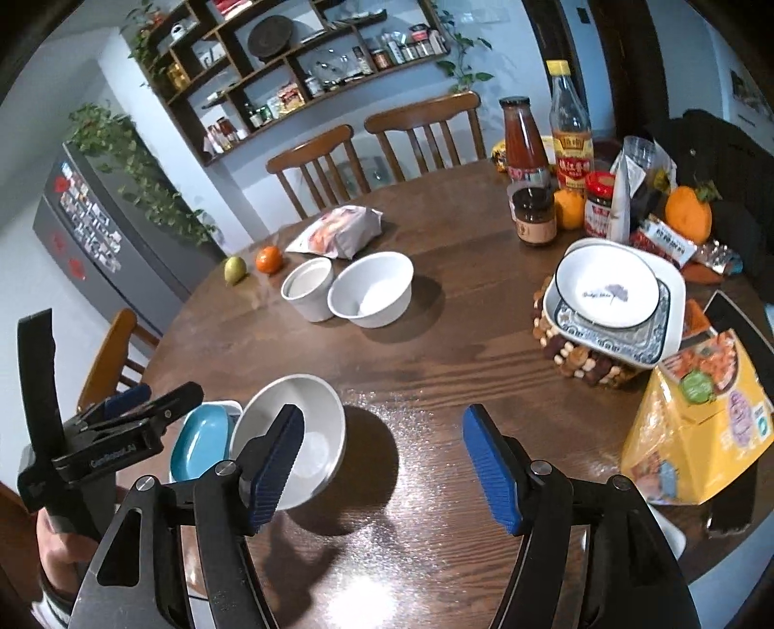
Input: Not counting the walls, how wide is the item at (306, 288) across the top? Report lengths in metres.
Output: 0.080 metres
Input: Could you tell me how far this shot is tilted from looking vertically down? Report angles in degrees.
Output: 48 degrees
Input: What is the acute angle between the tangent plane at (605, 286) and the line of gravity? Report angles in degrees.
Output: 85 degrees
